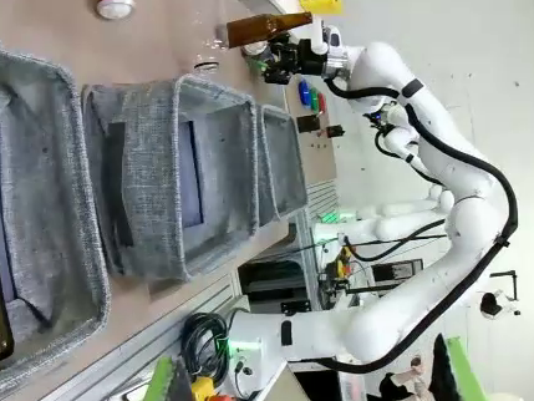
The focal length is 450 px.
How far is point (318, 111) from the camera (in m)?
2.68
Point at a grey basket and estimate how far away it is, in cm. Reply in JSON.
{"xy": [132, 121], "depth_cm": 42.3}
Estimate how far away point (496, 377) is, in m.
3.55
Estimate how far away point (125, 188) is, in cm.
43.9
